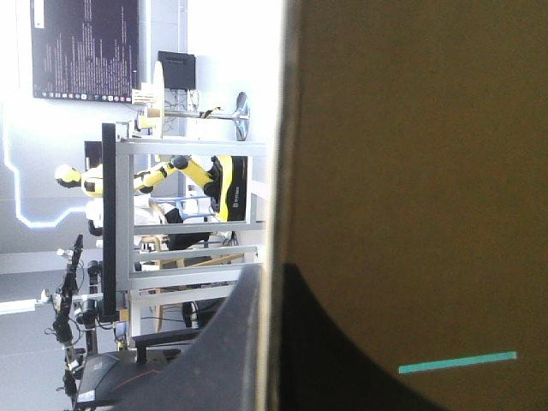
From the camera's point of view, which is nearer: point x=190, y=377 or point x=34, y=29?

point x=190, y=377

From the camera's point of view, which is nearer: point x=199, y=275 or point x=269, y=277?

point x=269, y=277

Depth estimate for point x=29, y=348, please.

3.79 m

Less than 1.4 m from the camera: is that where point x=259, y=226 is? True or false?

false

Quick check: how far is point x=259, y=226 from point x=29, y=348?

2.37 m

Tell me how far into the scene point x=221, y=185 sits, measured from the camera.

3.67 m

Can you estimate how far point x=221, y=185 is from point x=190, y=377?

3.63 m

